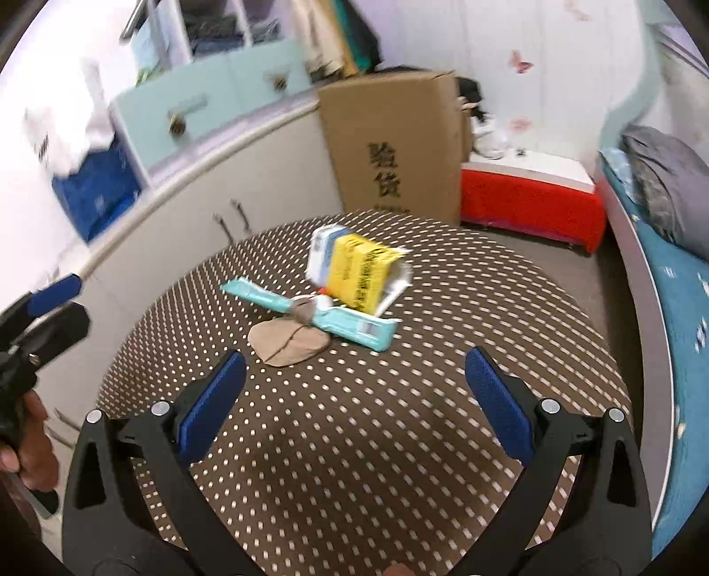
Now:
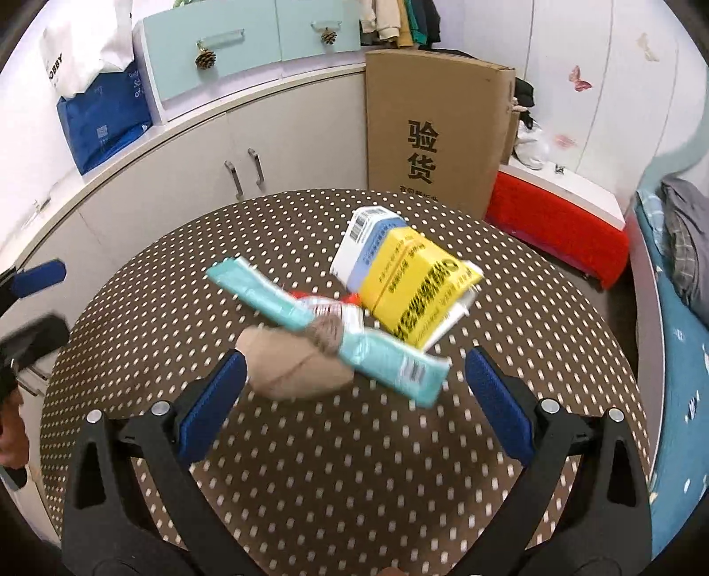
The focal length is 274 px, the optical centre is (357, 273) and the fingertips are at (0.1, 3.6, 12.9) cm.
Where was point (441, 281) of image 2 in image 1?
[373, 263]
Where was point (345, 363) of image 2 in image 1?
[320, 329]
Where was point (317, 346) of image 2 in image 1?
[300, 322]
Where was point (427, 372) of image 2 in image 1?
[380, 329]
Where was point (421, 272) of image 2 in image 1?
[359, 261]
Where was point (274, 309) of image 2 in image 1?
[267, 301]
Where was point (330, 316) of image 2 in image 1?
[305, 300]
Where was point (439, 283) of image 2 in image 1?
[373, 264]
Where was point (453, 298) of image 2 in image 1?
[385, 272]
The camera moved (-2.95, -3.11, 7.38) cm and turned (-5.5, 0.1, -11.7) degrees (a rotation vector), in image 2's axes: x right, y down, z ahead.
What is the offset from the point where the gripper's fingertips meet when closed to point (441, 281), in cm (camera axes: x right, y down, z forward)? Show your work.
Match in image 1: (373, 263)
Lens distortion: small
With the camera's turn undone = (373, 263) rotated by (5.5, -0.1, 11.7) degrees = (377, 240)
Disparity in x = 377 - 441 = -64 px
Pixels from centre = 377 - 357 = 20 px
Depth = (focal length * move right - pixels from centre * move ahead) / disparity = (274 * (-2.95) - 20 * 7.38) / (-64) = (-808.3 - 147.6) / (-64) = -955.9 / (-64) = 14.9 cm
Right of the camera = (x - centre x) * depth / focal length = (441 - 357) * 14.9 / 274 = 4.6 cm
Down from the camera = (y - centre y) * depth / focal length = (281 - 273) * 14.9 / 274 = 0.4 cm
From the fingertips = (right, down, depth) - fingertips = (4.6, 0.4, 14.9) - (0.1, 3.6, 12.9) = (4.5, -3.2, 2.0) cm
Between the fingers? no
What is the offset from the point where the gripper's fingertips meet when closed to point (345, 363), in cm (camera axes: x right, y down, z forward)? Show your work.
Match in image 1: (320, 329)
Lens distortion: small
With the camera's turn undone = (320, 329) rotated by (5.5, -0.1, 11.7) degrees = (312, 294)
Disparity in y = 294 - 363 = -69 px
Pixels from centre = 294 - 273 = 21 px
Depth = (focal length * move down - pixels from centre * move ahead) / disparity = (274 * (-3.11) - 21 * 7.38) / (-69) = (-852.14 - 154.98) / (-69) = -1007.12 / (-69) = 14.6 cm
Right of the camera: about -0.6 cm
Down from the camera: about 5.0 cm
From the fingertips = (right, down, depth) - fingertips = (-0.6, 5.0, 14.6) - (0.1, 3.6, 12.9) = (-0.7, 1.4, 1.7) cm
Between the fingers? maybe
